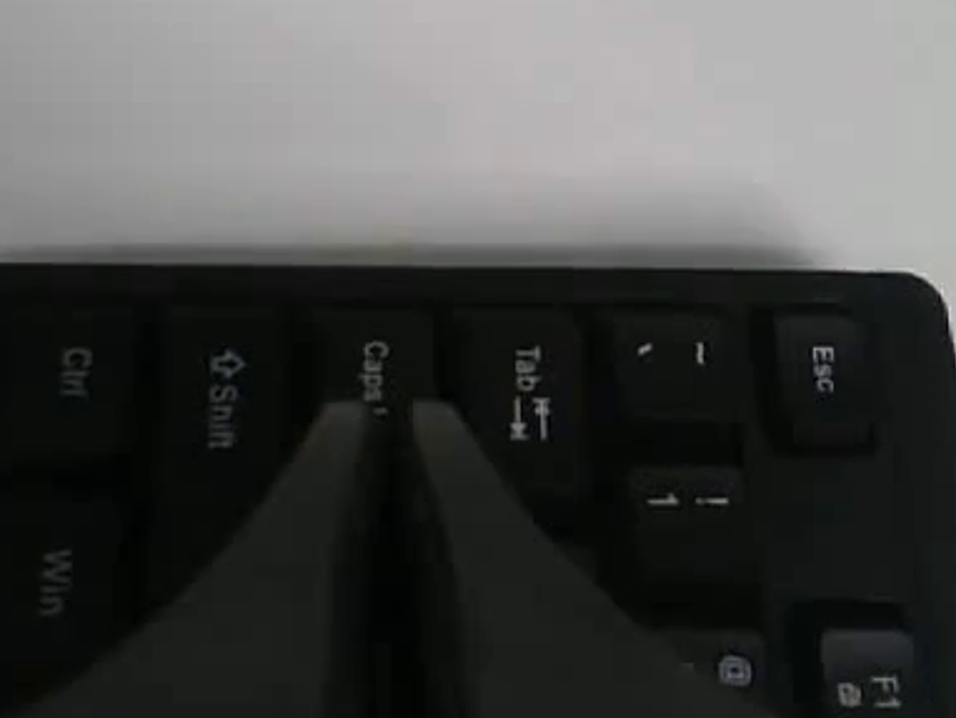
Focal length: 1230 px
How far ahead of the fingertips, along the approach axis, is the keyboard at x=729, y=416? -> 0.033 meters
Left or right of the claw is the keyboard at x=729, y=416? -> right
